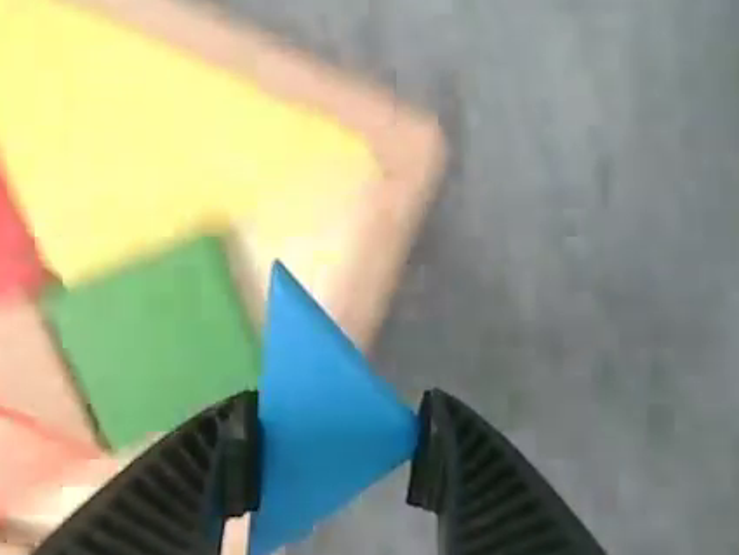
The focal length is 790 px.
camera depth of the spot at (x=607, y=381) = 17.6 cm
camera depth of the spot at (x=209, y=425) = 11.4 cm
camera depth of the spot at (x=369, y=387) = 11.9 cm
camera depth of the spot at (x=200, y=378) = 15.5 cm
camera depth of the spot at (x=18, y=536) = 15.7 cm
